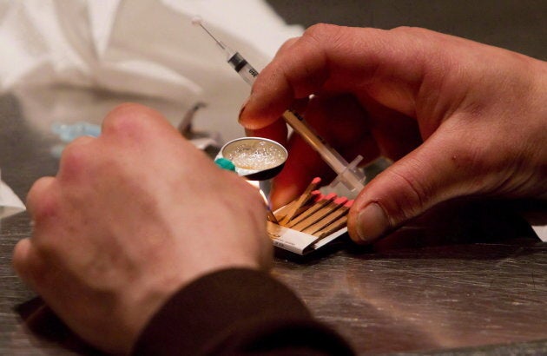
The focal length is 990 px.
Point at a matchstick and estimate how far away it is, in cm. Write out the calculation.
Position in the image: (319, 214)
Edges: (292, 228), (346, 198)
Size in pixels = sqrt((346 - 292)^2 + (228 - 198)^2) = 62 px
Actual size ≈ 2.9 cm
Distance = focal length * actual size / size in pixels = 990 * 2.9 / 62 = 46.3 cm
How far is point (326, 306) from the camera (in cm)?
40.1
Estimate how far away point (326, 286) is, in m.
0.416
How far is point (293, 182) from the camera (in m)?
0.490
